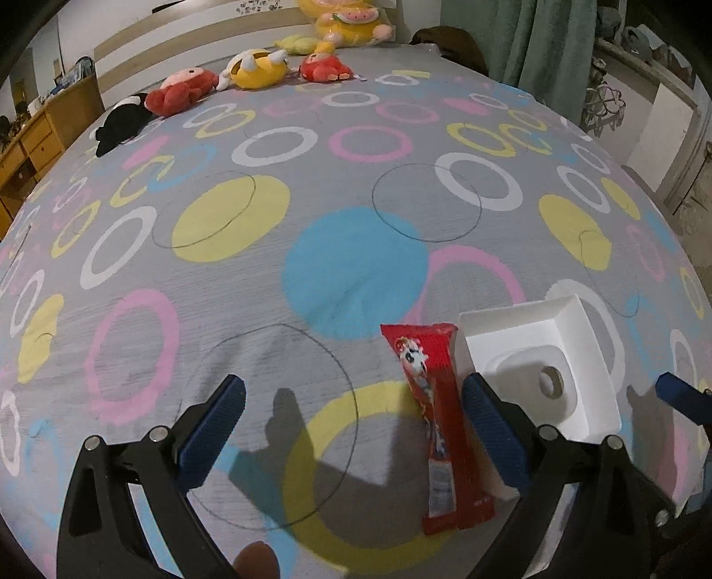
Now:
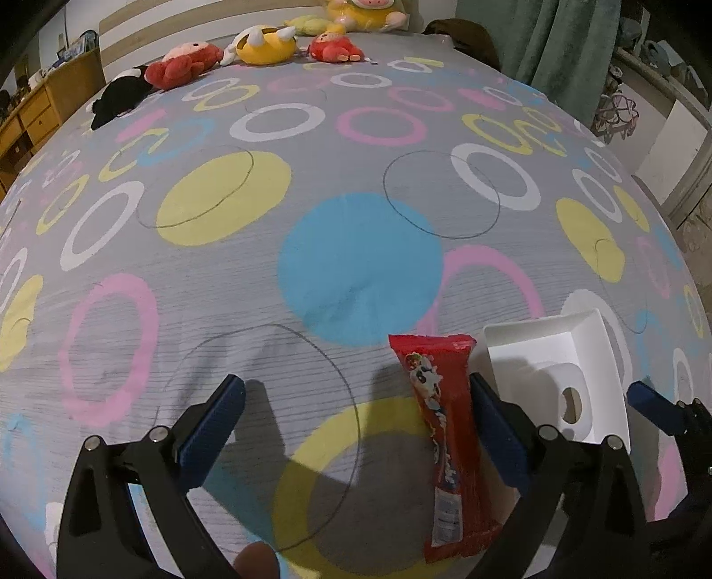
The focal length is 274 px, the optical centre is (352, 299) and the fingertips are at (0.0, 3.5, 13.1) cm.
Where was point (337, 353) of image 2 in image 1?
[336, 346]
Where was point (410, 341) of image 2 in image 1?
[400, 329]
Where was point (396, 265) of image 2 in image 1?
[385, 267]
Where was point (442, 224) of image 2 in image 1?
[426, 229]
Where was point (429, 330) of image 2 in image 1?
[416, 320]
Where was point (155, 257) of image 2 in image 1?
[174, 273]
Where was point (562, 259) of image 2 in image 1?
[545, 253]
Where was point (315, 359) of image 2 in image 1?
[316, 352]
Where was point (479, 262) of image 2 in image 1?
[462, 260]
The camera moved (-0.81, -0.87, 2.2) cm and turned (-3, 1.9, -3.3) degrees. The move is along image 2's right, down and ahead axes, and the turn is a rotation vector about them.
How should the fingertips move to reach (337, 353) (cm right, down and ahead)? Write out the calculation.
Same point in image 1: (336, 346)
Lens distortion: small
Corrected for the turn = (336, 346) rotated by (3, -1.9, 3.3) degrees = (325, 330)
Parallax in y = 330 - 353 = -23 px
Pixels from centre = 330 - 299 = 31 px
Depth = (focal length * move down - pixels from centre * move ahead) / parallax = (274 * (-0.87) - 31 * 2.2) / (-23) = (-238.38 - 68.2) / (-23) = -306.58 / (-23) = 13.3 cm
Right of the camera = (x - centre x) * depth / focal length = (337 - 352) * 13.3 / 274 = -0.7 cm
Down from the camera = (y - centre y) * depth / focal length = (353 - 299) * 13.3 / 274 = 2.6 cm
From the fingertips = (right, down, depth) - fingertips = (-0.7, 2.6, 13.3) - (0.0, 3.5, 13.1) = (-0.7, -0.9, 0.2) cm
Is that point where the fingertips would close? yes
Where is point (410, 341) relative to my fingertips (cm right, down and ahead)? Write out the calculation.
Same point in image 1: (400, 329)
Lens distortion: small
Corrected for the turn = (400, 329) rotated by (3, -1.9, 3.3) degrees = (389, 317)
Parallax in y = 317 - 341 = -24 px
Pixels from centre = 317 - 299 = 18 px
Depth = (focal length * move down - pixels from centre * move ahead) / parallax = (274 * (-0.87) - 18 * 2.2) / (-24) = (-238.38 - 39.6) / (-24) = -277.98 / (-24) = 11.6 cm
Right of the camera = (x - centre x) * depth / focal length = (410 - 352) * 11.6 / 274 = 2.5 cm
Down from the camera = (y - centre y) * depth / focal length = (341 - 299) * 11.6 / 274 = 1.8 cm
From the fingertips = (right, down, depth) - fingertips = (2.5, 1.8, 11.6) - (0.0, 3.5, 13.1) = (2.5, -1.7, -1.5) cm
Is that point where the fingertips would close? no
